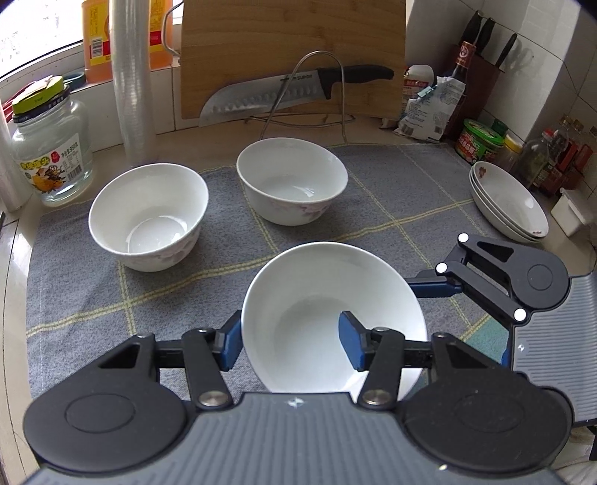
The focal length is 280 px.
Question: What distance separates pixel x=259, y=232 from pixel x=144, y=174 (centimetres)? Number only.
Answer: 13.5

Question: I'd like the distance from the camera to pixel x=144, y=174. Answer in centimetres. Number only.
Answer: 24.2

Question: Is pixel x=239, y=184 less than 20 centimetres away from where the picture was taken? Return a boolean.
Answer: False

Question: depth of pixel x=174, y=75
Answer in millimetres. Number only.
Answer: 325

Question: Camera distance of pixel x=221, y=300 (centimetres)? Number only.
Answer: 22.9

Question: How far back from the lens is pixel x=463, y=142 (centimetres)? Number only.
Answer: 49.4

